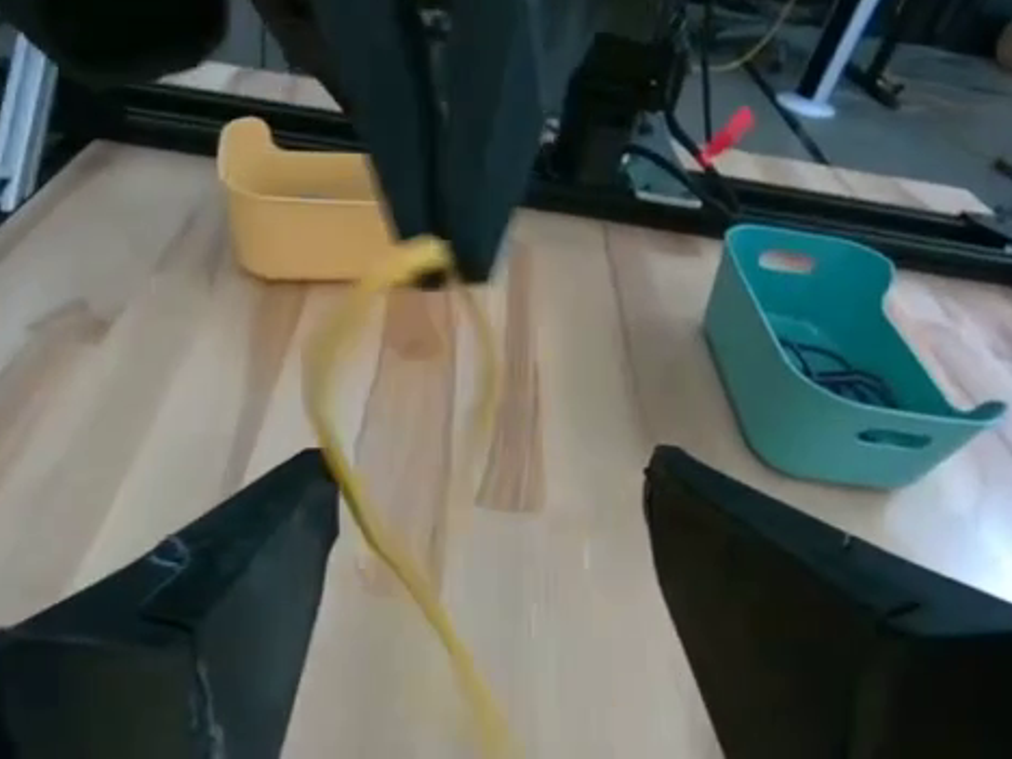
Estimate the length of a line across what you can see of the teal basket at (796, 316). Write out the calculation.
Real size ≈ 15.8 cm
Edge pixels: (727, 238), (918, 476)
Size in the image = √((918 - 727)² + (476 - 238)²) = 305 px
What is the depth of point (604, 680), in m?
0.251
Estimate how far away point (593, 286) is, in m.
0.450
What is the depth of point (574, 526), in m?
0.302
